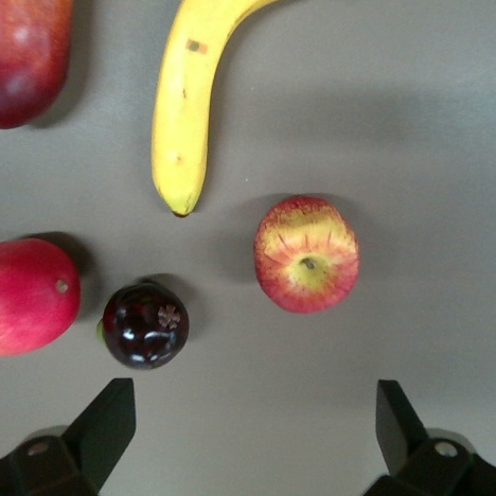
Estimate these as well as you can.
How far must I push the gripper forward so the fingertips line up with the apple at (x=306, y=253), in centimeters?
8.8 centimeters
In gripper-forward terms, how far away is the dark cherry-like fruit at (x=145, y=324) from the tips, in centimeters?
11.0 centimeters
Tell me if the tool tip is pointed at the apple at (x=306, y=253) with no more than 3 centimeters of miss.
no
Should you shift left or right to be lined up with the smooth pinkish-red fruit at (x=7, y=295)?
left
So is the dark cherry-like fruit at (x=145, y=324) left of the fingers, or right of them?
left
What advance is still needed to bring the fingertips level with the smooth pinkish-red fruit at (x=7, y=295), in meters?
0.083 meters
